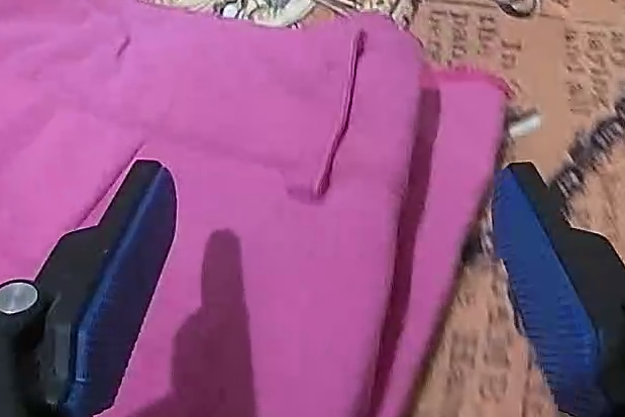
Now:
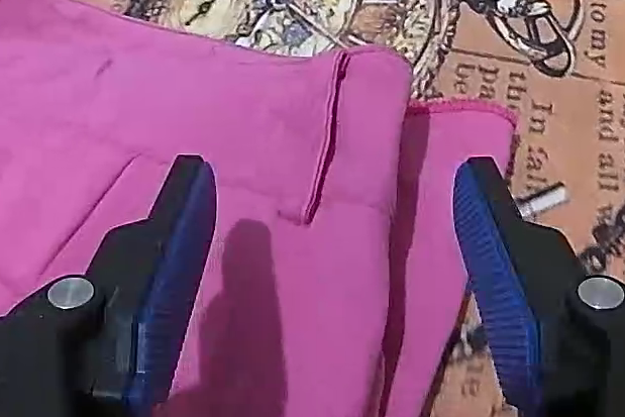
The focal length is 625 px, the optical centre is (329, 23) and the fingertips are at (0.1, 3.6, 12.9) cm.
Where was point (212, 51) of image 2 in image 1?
[223, 26]
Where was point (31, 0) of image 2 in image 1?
out of view
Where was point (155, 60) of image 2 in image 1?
[172, 35]
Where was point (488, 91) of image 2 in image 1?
[460, 33]
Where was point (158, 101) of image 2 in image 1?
[175, 76]
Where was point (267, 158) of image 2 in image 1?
[281, 133]
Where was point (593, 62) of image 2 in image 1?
[557, 3]
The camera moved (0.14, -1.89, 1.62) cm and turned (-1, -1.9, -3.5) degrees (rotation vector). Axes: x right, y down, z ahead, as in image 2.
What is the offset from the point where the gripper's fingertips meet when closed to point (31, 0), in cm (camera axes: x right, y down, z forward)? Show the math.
Same point in image 1: out of view, so can't triangulate
Depth ≈ 22.4 cm
Right of the camera ≈ -11.6 cm
Down from the camera ≈ -0.9 cm
From the fingertips = (right, down, depth) - fingertips = (-11.6, -0.9, 22.4) - (0.1, 3.6, 12.9) = (-11.7, -4.5, 9.5) cm
Would closing now pinch that exact spot? no
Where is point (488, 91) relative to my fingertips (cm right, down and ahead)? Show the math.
Same point in image 1: (460, 33)
Lens distortion: small
With the camera's turn undone = (460, 33) rotated by (1, 1.9, 3.5) degrees = (481, 31)
Disparity in y = 31 - 91 = -60 px
Pixels from centre = 31 - 23 = 8 px
Depth = (focal length · move down - pixels from centre · move ahead) / disparity = (625 · (-1.89) - 8 · 1.62) / (-60) = (-1181.25 - 12.96) / (-60) = -1194.21 / (-60) = 19.9 cm
Right of the camera ≈ 5.2 cm
Down from the camera ≈ 2.2 cm
From the fingertips = (right, down, depth) - fingertips = (5.2, 2.2, 19.9) - (0.1, 3.6, 12.9) = (5.1, -1.4, 7.0) cm
Would closing now pinch that exact spot? no
